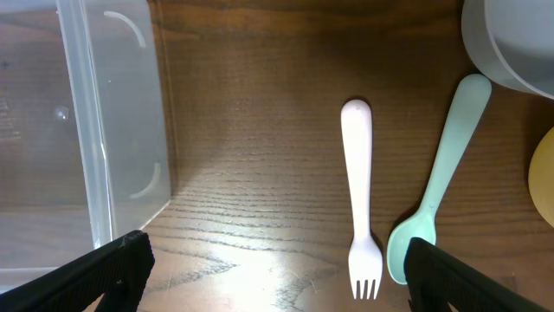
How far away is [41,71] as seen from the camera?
22.5 centimetres

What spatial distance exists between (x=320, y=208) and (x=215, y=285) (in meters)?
0.11

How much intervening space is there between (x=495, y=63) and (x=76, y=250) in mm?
344

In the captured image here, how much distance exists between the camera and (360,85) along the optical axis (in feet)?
0.67

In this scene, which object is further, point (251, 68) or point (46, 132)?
point (46, 132)

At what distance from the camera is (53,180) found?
0.24 m

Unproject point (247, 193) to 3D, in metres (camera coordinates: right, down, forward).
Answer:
(-0.022, 0.031, 0.226)

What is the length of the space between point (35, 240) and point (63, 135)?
0.10 m

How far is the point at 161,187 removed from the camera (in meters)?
0.23

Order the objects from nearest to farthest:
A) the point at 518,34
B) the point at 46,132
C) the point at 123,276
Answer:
the point at 123,276 < the point at 518,34 < the point at 46,132

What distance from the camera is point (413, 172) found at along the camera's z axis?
0.21 m

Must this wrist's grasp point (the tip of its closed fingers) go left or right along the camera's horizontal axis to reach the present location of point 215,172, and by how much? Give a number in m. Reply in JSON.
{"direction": "left", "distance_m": 0.047}

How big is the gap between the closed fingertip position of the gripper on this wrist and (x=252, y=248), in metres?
0.14

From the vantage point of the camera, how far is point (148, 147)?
0.23m

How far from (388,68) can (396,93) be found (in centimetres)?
1.9

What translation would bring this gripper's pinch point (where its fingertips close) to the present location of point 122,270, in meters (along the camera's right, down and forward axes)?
(-0.043, -0.002, -0.015)

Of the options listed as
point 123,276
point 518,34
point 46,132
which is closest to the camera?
point 123,276

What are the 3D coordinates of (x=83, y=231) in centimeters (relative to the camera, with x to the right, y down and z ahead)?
(-16.7, 6.7, 24.4)

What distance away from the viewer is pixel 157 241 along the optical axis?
0.24 meters

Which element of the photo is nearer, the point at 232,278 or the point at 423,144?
the point at 423,144

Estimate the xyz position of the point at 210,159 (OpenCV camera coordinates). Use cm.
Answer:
(-5.1, 0.3, 22.4)

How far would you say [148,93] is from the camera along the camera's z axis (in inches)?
8.66

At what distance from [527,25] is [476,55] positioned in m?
0.05

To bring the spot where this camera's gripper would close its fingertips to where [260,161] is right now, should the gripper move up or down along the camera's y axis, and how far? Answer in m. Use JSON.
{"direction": "up", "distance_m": 0.030}

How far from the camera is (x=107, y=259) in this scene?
0.238ft

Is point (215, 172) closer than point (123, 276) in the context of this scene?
No

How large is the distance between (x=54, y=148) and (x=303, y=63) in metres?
0.22
